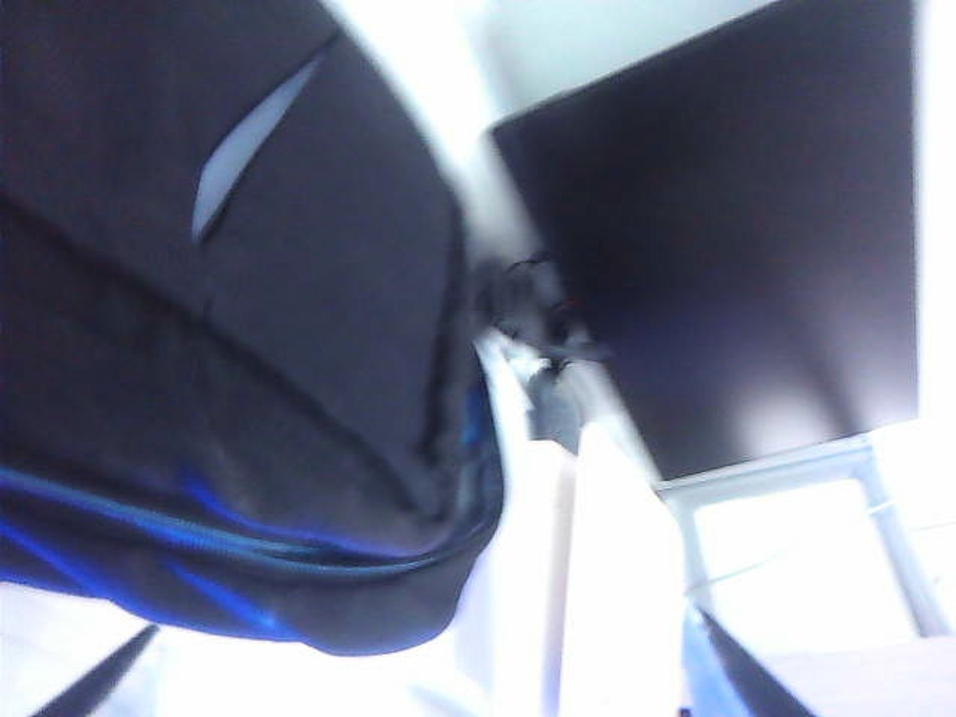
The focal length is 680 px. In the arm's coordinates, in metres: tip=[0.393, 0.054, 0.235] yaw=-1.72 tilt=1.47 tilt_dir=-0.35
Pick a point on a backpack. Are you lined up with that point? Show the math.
Backpack: at (250, 451)
Where the gripper would land if lowered vertically: (38, 714)
Error right in the picture ≈ 0.020 m
Error up in the picture ≈ 0.074 m
Picture right, in the arm's axes = (cos(yaw), sin(yaw)) = (cos(-1.72), sin(-1.72)) = (-0.149, -0.989)
Picture up, in the arm's axes = (-sin(yaw), cos(yaw)) = (0.989, -0.149)
Move = error right × picture right + error up × picture up = 0.020 × (-0.149, -0.989) + 0.074 × (0.989, -0.149) = (0.070, -0.031) m
New position = tip + move = (0.393, 0.054) + (0.070, -0.031) = (0.463, 0.023) m
Distance to move = √(0.070² + (-0.031)²) = 0.077 m
Lined up (within 0.02 m)? 0.077 ≥ 0.02, so no
